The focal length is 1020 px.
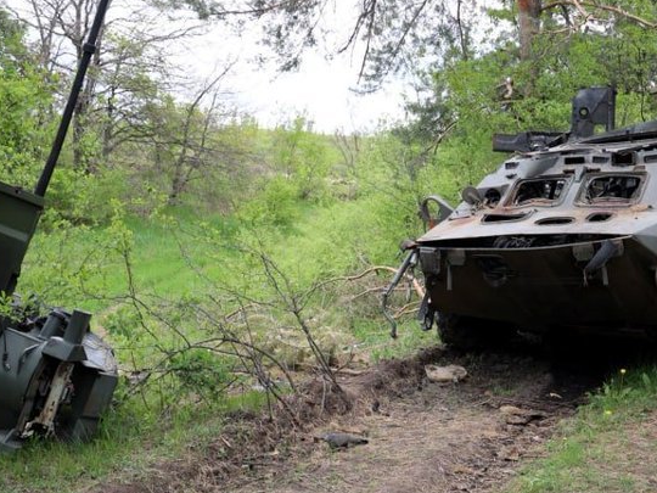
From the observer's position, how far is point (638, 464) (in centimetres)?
577

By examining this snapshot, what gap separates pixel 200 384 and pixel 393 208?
25.1ft

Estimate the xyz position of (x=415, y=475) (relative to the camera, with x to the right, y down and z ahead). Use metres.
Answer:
(0.52, 1.36, 6.06)

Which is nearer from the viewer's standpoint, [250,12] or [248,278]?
[248,278]

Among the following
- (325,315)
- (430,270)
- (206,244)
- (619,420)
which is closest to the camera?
(619,420)

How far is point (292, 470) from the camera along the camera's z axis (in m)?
6.36

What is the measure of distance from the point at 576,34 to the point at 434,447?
8443 millimetres

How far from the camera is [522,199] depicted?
8.51m

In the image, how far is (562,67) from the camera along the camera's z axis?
44.3 feet

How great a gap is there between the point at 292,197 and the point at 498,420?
12935mm

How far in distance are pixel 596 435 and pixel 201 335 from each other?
3482mm

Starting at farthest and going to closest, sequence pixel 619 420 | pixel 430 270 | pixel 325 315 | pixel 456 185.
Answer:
pixel 456 185 → pixel 325 315 → pixel 430 270 → pixel 619 420

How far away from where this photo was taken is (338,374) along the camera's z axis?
8942 millimetres

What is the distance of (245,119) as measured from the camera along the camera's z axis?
2604cm

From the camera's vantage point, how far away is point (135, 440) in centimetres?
724

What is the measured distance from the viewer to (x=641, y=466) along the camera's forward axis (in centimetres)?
572

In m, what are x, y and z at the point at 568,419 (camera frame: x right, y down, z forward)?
(1.70, 1.22, 7.07)

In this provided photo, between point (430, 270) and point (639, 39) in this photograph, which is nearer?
point (430, 270)

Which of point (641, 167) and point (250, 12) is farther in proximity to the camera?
point (250, 12)

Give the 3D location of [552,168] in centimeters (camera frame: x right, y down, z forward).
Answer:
(192, -67, 853)

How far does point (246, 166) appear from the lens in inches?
1013

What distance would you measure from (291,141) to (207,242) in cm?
1585

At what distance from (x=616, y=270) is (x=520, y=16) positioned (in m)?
9.35
